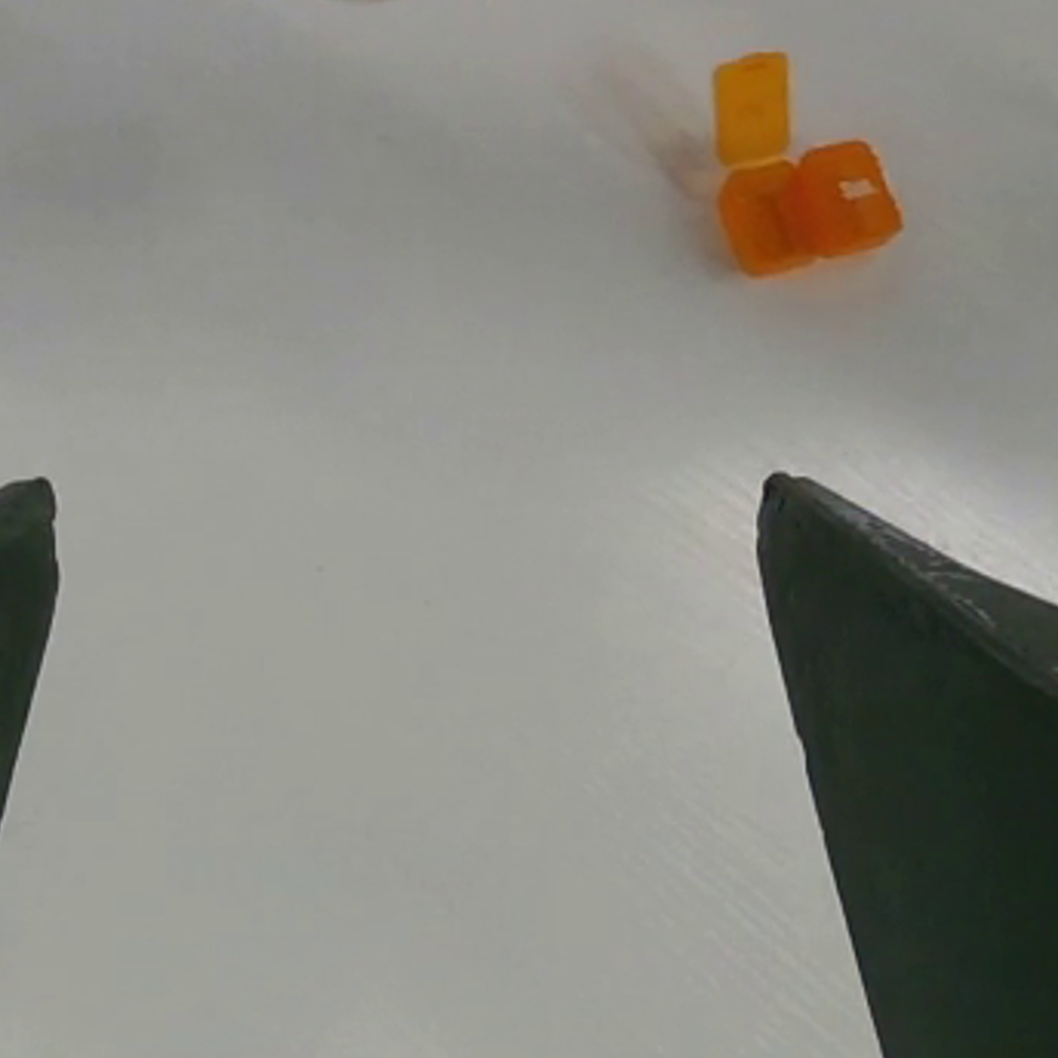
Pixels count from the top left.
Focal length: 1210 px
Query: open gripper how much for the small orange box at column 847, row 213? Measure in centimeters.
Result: About 3.7 centimeters
